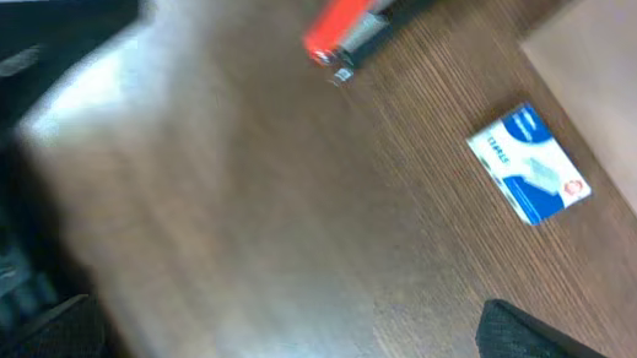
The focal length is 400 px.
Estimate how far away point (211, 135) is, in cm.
24.2
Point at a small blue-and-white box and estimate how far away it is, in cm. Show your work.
Position in the image: (530, 167)
Edge pixels: (497, 120), (561, 210)
Size in pixels = sqrt((561 - 497)**2 + (210 - 120)**2) = 110 px
Actual size ~ 5.3 cm
Depth = focal length * actual size / size in pixels = 400 * 5.3 / 110 = 19.3 cm
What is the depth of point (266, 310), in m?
0.237
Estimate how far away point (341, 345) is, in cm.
22.9
